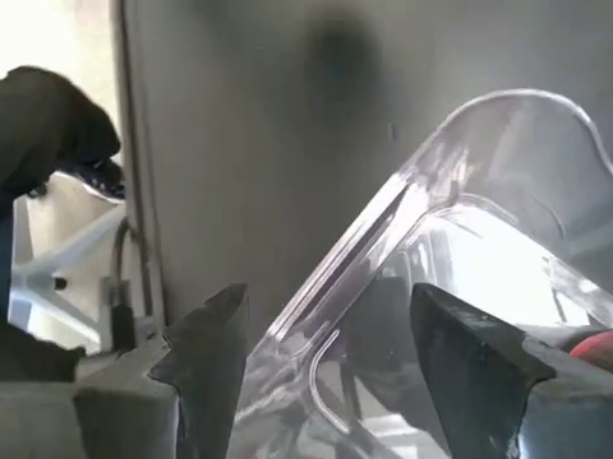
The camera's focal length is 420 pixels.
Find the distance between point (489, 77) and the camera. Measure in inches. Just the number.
9.8

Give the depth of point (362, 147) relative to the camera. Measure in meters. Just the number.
0.257

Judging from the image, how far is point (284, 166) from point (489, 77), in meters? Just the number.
0.133

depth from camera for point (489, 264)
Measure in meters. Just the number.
0.232

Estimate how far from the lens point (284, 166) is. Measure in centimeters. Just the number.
26.4

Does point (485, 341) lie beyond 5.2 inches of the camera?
No

